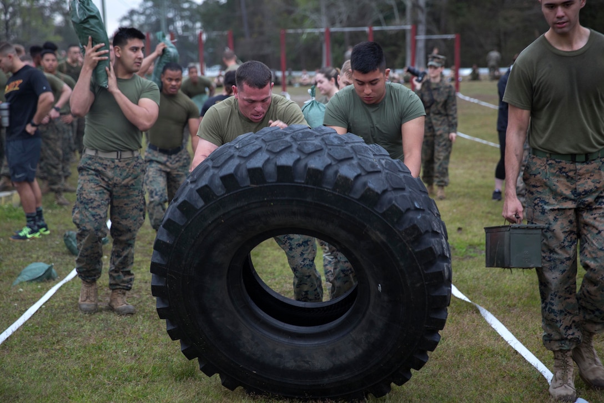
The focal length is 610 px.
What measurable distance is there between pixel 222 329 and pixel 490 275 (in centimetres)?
380

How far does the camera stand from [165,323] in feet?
16.7

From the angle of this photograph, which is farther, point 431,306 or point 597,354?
point 597,354

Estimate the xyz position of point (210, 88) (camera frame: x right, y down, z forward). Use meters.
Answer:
(-1.65, -2.03, 10.96)

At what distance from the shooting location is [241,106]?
4172 millimetres

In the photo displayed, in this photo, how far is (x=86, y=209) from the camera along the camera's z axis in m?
5.01

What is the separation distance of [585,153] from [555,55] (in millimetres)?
595

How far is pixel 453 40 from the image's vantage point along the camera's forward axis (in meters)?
44.4

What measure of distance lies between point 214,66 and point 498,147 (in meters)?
23.8

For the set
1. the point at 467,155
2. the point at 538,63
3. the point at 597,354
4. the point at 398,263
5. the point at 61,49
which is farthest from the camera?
the point at 61,49

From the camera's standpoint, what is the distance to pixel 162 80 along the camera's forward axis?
7.08 metres

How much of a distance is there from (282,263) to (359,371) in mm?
3762

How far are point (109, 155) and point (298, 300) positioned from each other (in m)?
2.10

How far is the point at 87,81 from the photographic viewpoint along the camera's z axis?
4910 millimetres

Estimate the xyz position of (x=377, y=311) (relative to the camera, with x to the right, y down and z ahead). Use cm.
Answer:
(39, 56, 312)

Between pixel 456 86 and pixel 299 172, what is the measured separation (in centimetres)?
2154

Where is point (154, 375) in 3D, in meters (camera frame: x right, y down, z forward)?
(-0.98, 1.15, 4.03)

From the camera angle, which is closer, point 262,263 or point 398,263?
point 398,263

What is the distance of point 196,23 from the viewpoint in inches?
3137

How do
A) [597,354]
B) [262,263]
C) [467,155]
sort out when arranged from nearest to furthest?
[597,354] < [262,263] < [467,155]

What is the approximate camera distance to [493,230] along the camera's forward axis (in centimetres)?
353

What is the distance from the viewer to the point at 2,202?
32.7ft

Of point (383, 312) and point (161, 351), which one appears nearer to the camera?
point (383, 312)
